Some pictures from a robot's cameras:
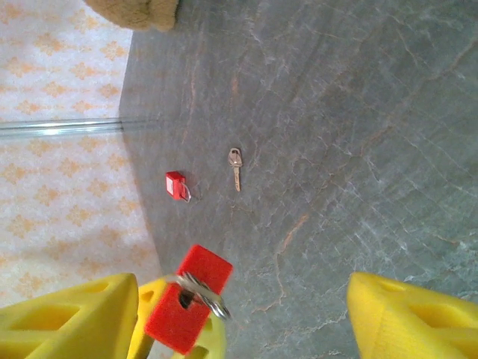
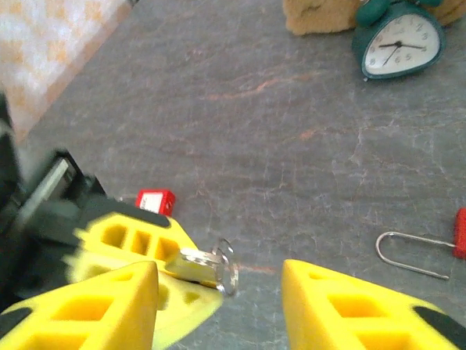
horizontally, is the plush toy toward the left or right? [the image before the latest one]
Left
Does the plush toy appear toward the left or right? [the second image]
Right
